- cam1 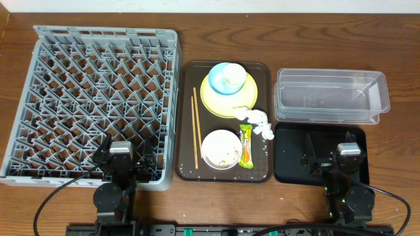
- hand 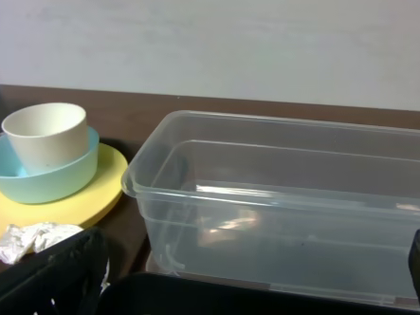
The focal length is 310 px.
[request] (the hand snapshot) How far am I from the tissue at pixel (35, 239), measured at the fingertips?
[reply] 0.254 m
